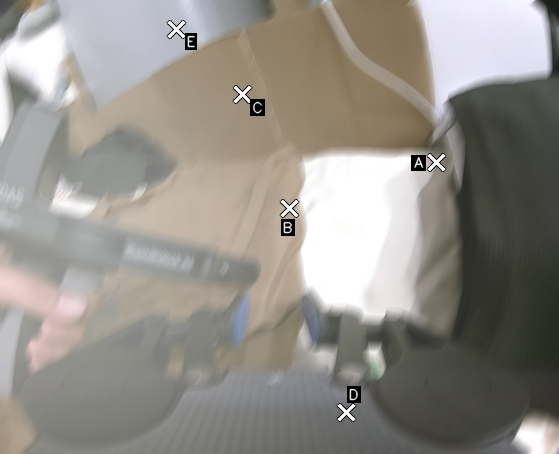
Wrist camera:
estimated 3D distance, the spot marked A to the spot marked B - 7.3 in
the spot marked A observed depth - 10.2 in
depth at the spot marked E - 14.0 in
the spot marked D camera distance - 1.7 in
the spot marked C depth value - 14.1 in
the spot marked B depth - 10.1 in
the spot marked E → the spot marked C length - 9.1 in
